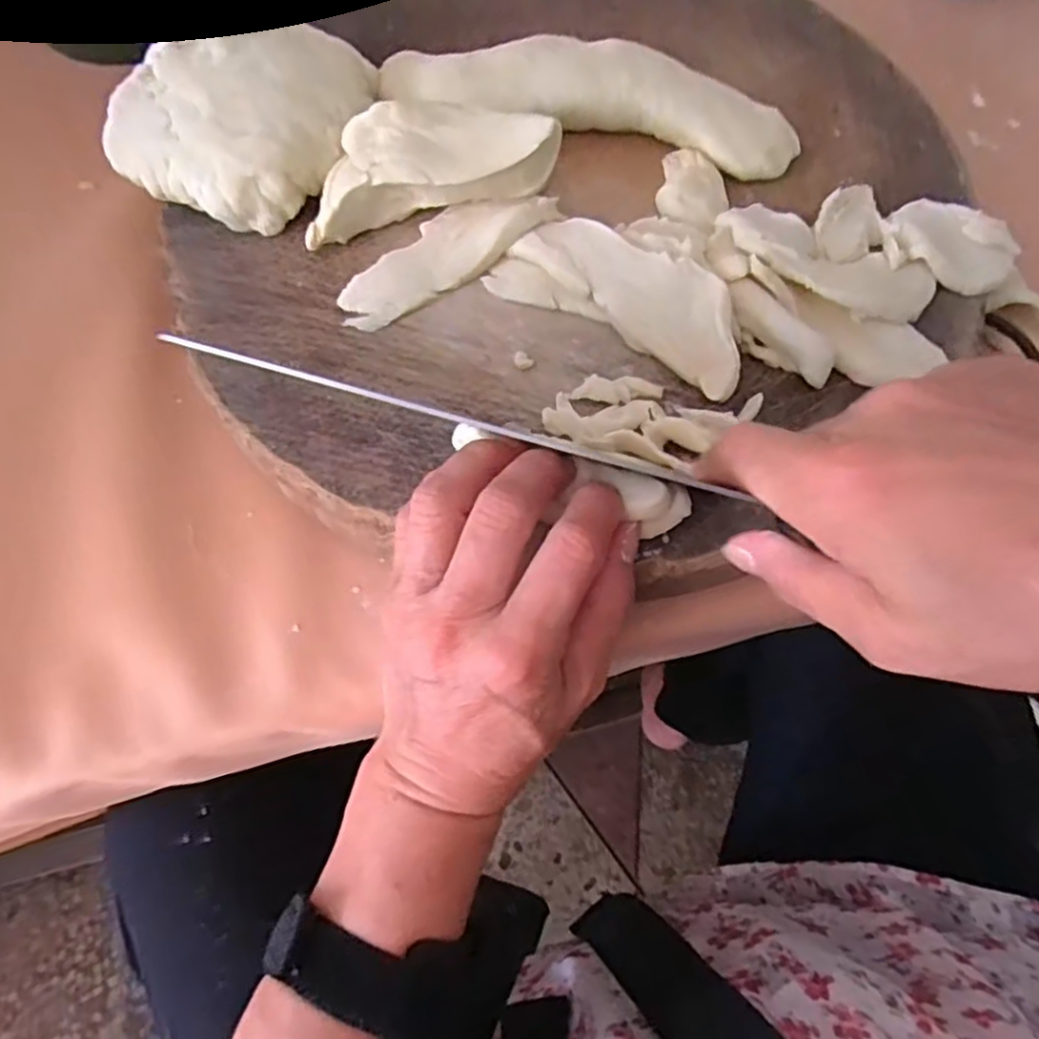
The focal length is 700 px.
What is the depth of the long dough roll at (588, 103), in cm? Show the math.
Edges: (385, 61), (799, 156)
Real size ~ 19.6 cm
Size in pixels = sqrt((799 - 385)**2 + (156 - 61)**2) = 425 px
Distance = focal length * real size / size in pixels = 700 * 19.6 / 425 = 32.3 cm
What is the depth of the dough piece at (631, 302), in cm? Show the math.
Edges: (523, 235), (739, 380)
Real size ~ 10.4 cm
Size in pixels = sqrt((739 - 523)**2 + (380 - 235)**2) = 260 px
Distance = focal length * real size / size in pixels = 700 * 10.4 / 260 = 28.0 cm
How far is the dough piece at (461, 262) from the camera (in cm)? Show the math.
Edges: (344, 324), (548, 197)
Real size ~ 10.0 cm
Size in pixels = sqrt((548 - 344)**2 + (324 - 197)**2) = 240 px
Distance = focal length * real size / size in pixels = 700 * 10.0 / 240 = 29.2 cm
